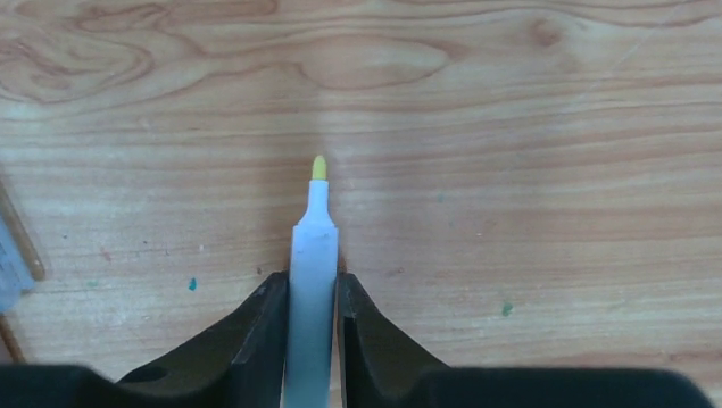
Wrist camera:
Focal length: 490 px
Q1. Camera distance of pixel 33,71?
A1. 5.0 in

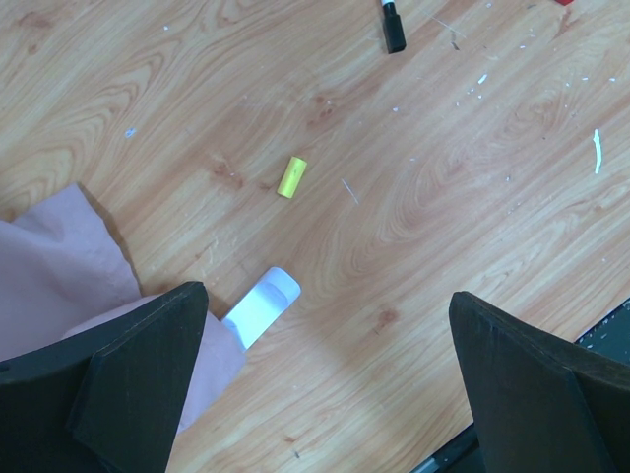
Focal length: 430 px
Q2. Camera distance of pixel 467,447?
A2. 13.6 in

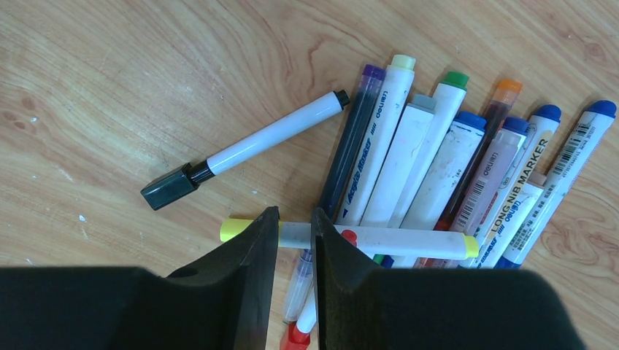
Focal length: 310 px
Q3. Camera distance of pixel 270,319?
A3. 7.4 in

